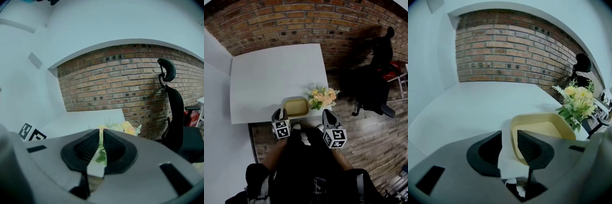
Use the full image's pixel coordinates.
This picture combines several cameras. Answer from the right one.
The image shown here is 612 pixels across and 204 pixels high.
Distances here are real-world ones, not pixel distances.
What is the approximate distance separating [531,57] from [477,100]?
22.52 inches

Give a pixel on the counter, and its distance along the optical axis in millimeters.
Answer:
(473, 107), 230 millimeters

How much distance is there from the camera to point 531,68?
1.708ft

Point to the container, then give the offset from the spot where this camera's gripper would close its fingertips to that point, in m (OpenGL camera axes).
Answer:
[540, 129], offset (0.080, -0.026, -0.041)

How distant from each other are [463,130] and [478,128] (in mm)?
49

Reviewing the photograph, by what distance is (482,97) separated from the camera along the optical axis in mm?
297

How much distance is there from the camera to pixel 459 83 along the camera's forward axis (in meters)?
0.48

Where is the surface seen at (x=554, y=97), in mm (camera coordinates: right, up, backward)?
(631, 59, -754)

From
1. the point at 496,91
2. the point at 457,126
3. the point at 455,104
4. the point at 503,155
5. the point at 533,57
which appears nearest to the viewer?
the point at 503,155

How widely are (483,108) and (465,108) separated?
0.08 meters

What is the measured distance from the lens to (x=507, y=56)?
44.3 centimetres

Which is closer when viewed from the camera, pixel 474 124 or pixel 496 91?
pixel 474 124

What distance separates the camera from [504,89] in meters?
0.41

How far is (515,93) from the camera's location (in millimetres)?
366

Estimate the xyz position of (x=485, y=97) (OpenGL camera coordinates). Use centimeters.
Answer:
(-13.1, 2.4, -30.3)

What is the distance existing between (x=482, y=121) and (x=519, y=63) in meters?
0.54

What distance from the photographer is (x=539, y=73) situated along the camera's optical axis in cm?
55.1

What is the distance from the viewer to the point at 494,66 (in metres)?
0.48

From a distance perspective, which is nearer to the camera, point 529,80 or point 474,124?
point 474,124
